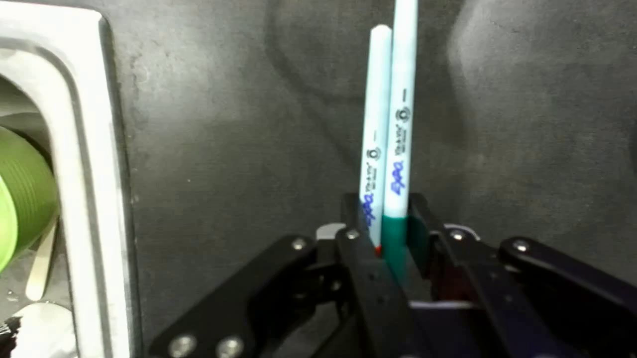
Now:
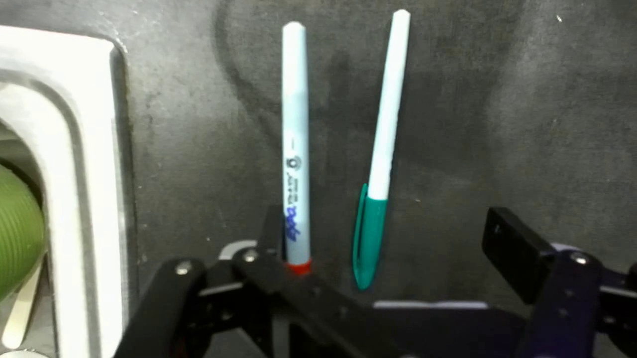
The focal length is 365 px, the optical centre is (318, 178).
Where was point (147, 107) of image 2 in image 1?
[131, 67]
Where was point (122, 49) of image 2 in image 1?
[108, 18]
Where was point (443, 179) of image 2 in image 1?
hidden
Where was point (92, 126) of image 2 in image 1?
[87, 85]
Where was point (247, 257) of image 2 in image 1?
on the gripper
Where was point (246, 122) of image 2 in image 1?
[215, 77]
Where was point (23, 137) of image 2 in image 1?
[31, 96]
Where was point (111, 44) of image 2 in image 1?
[99, 14]
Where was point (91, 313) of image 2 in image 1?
[95, 246]
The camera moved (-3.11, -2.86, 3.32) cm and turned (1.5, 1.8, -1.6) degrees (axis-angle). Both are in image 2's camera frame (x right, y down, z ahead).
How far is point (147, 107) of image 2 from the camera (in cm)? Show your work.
Same point in image 1: (131, 67)
Lens distortion: small
Corrected for the turn = (131, 67) rotated by (-1.5, -1.8, 1.6) degrees = (121, 70)
Parallax in y = 70 - 107 = -37 px
Pixels from centre = 70 - 178 = -108 px
Depth = (focal length × move down - pixels from centre × move ahead) / parallax = (365 × (-2.86) - (-108) × 3.32) / (-37) = (-1043.9 - (-358.56)) / (-37) = -685.34 / (-37) = 18.5 cm
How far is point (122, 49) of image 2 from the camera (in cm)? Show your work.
Same point in image 1: (108, 18)
Lens distortion: small
Corrected for the turn = (108, 18) rotated by (-1.5, -1.8, 1.6) degrees = (99, 20)
Parallax in y = 20 - 49 = -29 px
Pixels from centre = 20 - 178 = -158 px
Depth = (focal length × move down - pixels from centre × move ahead) / parallax = (365 × (-2.86) - (-158) × 3.32) / (-29) = (-1043.9 - (-524.56)) / (-29) = -519.34 / (-29) = 17.9 cm
